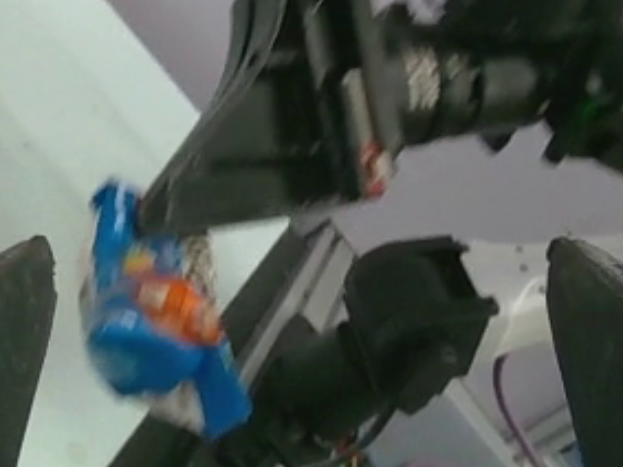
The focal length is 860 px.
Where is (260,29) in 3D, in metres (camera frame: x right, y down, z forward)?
(-0.020, -0.083, 0.342)

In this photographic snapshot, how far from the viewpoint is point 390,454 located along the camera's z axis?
66.9cm

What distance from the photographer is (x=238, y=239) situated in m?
0.698

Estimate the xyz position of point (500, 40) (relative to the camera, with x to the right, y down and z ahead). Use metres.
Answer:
(0.085, -0.086, 0.379)

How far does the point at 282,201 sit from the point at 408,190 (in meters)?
0.521

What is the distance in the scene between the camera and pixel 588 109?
15.58 inches

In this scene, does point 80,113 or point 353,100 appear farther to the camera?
point 80,113

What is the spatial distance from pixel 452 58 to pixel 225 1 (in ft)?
1.619

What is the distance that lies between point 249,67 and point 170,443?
0.229 meters

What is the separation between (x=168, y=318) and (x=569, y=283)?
5.55 inches

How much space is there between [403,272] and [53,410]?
21.3cm

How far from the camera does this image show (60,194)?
0.526 metres

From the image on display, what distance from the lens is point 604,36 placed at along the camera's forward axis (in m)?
0.390

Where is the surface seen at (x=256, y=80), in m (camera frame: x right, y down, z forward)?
(-0.022, -0.061, 0.335)

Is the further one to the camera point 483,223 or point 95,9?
point 483,223

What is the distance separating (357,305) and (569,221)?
0.379 metres

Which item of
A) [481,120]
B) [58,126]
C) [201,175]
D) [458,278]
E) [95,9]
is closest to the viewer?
[201,175]

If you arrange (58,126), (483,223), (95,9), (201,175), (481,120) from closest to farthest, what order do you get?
1. (201,175)
2. (481,120)
3. (58,126)
4. (95,9)
5. (483,223)

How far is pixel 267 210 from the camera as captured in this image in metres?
0.336

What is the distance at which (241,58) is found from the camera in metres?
0.352

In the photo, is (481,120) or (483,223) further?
(483,223)

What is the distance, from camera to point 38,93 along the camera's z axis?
1.900ft

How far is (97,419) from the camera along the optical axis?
1.428 ft
